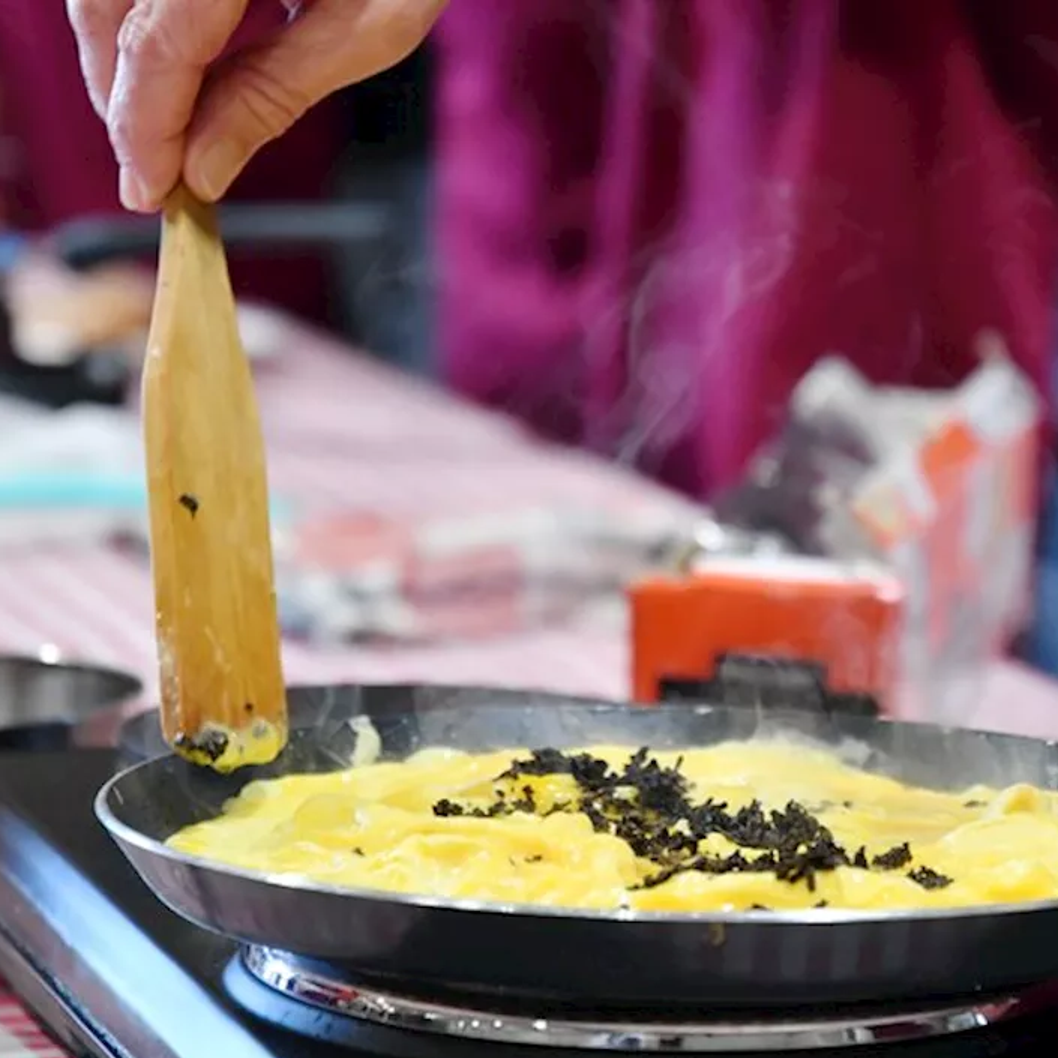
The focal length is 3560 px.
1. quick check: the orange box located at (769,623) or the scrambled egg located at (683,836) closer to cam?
the scrambled egg
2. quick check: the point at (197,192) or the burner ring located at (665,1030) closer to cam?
the burner ring located at (665,1030)
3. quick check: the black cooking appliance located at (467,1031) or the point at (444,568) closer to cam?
the black cooking appliance located at (467,1031)
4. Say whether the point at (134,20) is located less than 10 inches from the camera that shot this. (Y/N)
N
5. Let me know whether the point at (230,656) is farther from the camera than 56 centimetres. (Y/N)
Y
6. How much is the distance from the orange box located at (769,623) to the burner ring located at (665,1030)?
35.3 centimetres
